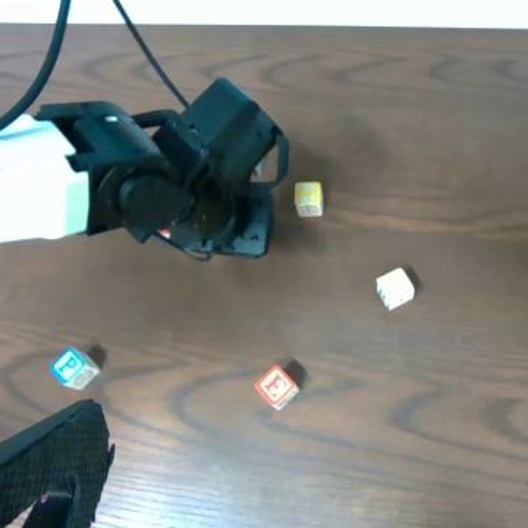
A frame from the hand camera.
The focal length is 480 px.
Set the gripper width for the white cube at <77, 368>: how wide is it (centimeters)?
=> around 3.9 centimetres
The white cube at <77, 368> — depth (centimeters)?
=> around 50.0 centimetres
